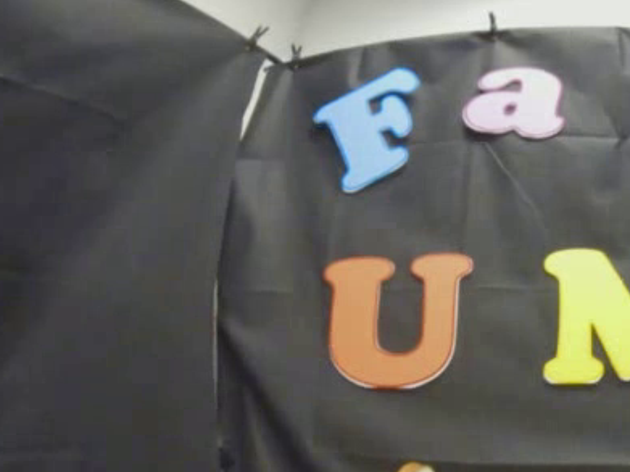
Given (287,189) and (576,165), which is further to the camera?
(287,189)

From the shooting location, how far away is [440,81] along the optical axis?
1.234m

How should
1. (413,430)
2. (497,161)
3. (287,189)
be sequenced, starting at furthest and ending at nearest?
(287,189), (497,161), (413,430)

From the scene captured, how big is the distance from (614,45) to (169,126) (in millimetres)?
1061

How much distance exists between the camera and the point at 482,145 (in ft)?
3.625

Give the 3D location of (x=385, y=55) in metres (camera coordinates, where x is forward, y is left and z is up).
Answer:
(1.349, -0.130, 0.568)

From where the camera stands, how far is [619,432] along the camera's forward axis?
0.727m

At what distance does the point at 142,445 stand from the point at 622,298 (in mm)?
1015

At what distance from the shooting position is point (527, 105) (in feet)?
3.599

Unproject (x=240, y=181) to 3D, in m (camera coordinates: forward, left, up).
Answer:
(1.310, 0.198, 0.164)

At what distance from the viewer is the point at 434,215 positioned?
3.561 ft

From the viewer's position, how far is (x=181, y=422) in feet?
3.404

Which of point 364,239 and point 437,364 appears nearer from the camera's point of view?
point 437,364

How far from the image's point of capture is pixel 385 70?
132.8 cm

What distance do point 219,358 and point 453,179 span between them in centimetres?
68.4

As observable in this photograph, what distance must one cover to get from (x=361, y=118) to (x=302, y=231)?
350 millimetres

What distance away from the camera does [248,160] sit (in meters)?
1.335

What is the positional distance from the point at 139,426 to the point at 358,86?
1030 millimetres

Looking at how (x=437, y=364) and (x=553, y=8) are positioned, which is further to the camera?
(x=553, y=8)

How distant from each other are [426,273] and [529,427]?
409mm

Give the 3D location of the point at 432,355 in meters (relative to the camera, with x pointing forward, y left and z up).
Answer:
(0.958, -0.226, -0.264)

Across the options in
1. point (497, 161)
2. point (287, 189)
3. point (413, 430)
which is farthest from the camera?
point (287, 189)

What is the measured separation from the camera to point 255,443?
107.2 centimetres
